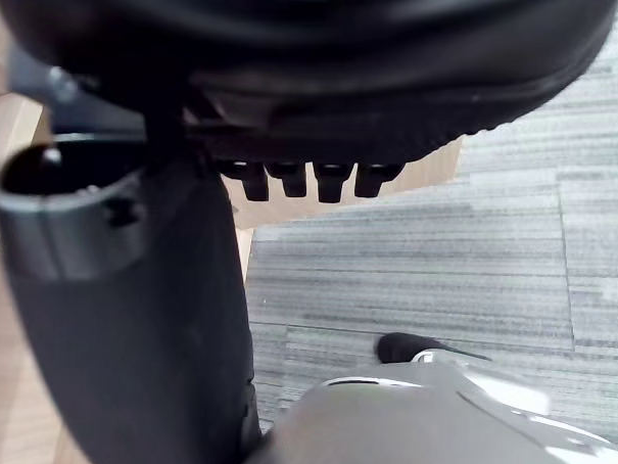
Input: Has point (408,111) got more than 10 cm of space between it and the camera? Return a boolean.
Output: false
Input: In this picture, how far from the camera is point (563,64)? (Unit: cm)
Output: 4.9
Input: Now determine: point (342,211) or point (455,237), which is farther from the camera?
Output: point (342,211)
